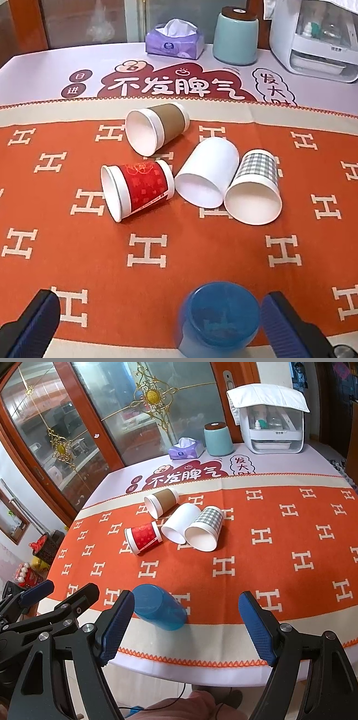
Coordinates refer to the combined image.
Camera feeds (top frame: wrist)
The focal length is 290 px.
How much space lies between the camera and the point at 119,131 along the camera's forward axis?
495mm

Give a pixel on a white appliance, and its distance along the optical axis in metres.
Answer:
(321,21), 0.587 metres

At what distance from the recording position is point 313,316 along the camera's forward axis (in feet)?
0.960

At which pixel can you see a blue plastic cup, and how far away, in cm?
(218, 322), 19.8 cm

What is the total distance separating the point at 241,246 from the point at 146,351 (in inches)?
6.84

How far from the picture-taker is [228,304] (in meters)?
0.208

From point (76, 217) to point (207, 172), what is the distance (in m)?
0.184

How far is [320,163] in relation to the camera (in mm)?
467

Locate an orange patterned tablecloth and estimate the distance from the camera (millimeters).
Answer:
(19, 245), 339 millimeters

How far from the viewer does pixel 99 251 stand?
0.341 metres

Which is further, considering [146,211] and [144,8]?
[144,8]

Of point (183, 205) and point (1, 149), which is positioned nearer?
point (183, 205)

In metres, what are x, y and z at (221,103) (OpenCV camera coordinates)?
(0.086, -0.153, 0.566)

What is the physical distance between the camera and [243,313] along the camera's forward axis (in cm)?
20.3

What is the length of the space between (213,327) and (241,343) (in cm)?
2.7

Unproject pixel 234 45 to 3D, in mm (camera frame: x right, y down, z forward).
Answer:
(139, -332, 655)

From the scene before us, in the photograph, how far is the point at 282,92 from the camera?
62.1 cm

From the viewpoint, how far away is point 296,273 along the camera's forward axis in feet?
1.088

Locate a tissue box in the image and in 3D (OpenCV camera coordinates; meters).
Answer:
[174,39], at (-0.006, -0.355, 0.676)

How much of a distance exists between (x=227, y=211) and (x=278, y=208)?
6.8 centimetres

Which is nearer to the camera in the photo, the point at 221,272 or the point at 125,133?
the point at 221,272

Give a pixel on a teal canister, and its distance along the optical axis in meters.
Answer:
(234, 35), 0.634 meters
